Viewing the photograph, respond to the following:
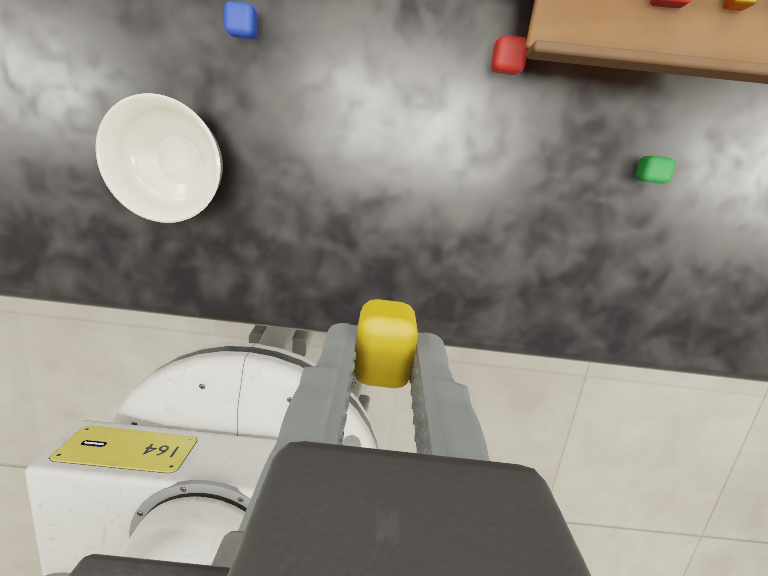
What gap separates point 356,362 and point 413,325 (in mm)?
25

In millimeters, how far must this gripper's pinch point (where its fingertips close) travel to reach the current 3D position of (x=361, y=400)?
682

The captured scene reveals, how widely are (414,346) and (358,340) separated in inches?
0.79

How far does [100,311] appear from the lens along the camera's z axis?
130.5 centimetres

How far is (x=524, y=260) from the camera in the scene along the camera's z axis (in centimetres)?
44.4

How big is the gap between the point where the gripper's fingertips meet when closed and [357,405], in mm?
366

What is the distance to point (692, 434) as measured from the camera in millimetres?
1422

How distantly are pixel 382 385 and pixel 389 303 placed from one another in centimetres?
3.1

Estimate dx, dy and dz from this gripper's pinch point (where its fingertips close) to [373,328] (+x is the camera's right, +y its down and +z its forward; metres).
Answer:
(-0.004, -0.010, -0.021)

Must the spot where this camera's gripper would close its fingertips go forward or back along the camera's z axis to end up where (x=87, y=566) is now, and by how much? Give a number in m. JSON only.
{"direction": "back", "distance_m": 0.114}

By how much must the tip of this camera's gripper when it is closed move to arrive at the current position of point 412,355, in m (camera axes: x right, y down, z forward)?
(0.010, 0.001, -0.016)

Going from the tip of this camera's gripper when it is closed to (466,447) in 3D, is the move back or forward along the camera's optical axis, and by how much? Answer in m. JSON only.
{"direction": "back", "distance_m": 0.067}

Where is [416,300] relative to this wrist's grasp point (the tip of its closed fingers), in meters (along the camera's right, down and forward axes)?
(0.035, -0.010, 0.292)

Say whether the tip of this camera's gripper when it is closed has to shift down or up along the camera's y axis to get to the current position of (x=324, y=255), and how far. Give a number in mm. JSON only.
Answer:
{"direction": "up", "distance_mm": 58}

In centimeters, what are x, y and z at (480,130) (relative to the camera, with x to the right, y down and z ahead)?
(9.3, -15.2, 40.5)

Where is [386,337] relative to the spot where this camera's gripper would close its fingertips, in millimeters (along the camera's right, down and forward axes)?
(1, -6, -21)

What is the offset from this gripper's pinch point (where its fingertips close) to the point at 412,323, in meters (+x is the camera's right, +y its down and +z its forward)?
(0.010, -0.011, -0.017)

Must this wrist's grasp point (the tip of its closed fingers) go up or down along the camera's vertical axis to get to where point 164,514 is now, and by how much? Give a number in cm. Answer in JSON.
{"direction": "down", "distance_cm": 17.6}

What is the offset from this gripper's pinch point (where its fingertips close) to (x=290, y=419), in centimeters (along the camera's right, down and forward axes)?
(-2.3, 0.8, -6.5)

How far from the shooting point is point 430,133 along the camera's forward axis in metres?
0.41
